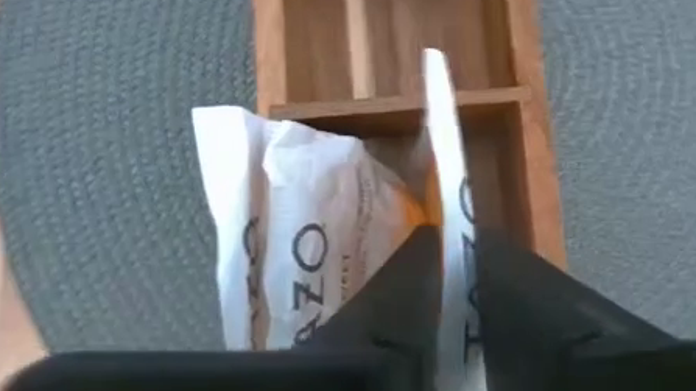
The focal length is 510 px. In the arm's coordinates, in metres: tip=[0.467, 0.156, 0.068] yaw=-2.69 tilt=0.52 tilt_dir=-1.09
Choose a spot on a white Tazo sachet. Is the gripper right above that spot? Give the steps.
White Tazo sachet: pixel (450, 214)
Where the gripper would land: (443, 244)
Offset right in the picture ≈ -0.002 m
Offset up in the picture ≈ 0.007 m
Picture right, in the arm's axes = (cos(yaw), sin(yaw)) = (cos(-2.69), sin(-2.69)) = (-0.900, -0.436)
Picture up, in the arm's axes = (-sin(yaw), cos(yaw)) = (0.436, -0.900)
Move = offset right × picture right + offset up × picture up = -0.002 × (-0.900, -0.436) + 0.007 × (0.436, -0.900) = (0.005, -0.005) m
Target = tip + move = (0.467, 0.156) + (0.005, -0.005) = (0.472, 0.151) m
Distance to move = √(0.005² + (-0.005)²) = 0.007 m
Lined up (within 0.02 m)? 0.007 < 0.02, so yes
